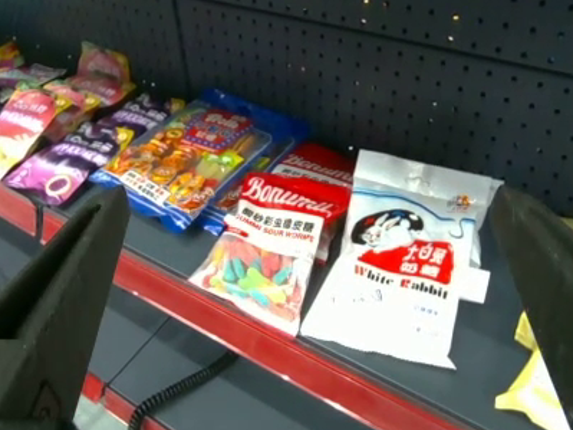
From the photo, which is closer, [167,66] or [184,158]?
[184,158]

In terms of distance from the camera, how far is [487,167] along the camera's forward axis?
56.7 cm

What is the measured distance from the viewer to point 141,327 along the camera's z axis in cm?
90.0

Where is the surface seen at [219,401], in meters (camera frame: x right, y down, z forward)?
(-0.114, 0.318, 0.800)

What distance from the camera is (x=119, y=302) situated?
0.936 meters

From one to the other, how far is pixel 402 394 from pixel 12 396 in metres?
0.387

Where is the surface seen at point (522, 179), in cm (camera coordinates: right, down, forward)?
(27.2, -4.1, 55.4)

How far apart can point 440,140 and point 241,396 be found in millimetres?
530

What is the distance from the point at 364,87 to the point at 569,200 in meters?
0.267

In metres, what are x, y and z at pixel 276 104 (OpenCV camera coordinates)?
(-0.014, -0.156, 0.670)

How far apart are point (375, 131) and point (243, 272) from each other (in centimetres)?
27.1

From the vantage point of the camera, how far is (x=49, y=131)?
2.163 ft

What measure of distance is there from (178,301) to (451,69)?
382 millimetres

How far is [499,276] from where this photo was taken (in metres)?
0.488

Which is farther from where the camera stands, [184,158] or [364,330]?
[184,158]

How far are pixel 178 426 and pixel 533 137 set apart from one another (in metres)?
0.673

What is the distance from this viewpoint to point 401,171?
1.681 feet

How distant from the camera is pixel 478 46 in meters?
0.490

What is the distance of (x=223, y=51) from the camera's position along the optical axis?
0.661 m

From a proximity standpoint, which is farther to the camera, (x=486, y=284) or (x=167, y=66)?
(x=167, y=66)

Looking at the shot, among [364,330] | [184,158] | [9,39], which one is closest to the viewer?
[364,330]

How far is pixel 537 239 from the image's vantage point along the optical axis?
105mm

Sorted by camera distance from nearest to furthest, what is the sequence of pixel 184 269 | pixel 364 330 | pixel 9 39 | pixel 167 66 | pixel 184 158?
pixel 364 330 → pixel 184 269 → pixel 184 158 → pixel 167 66 → pixel 9 39
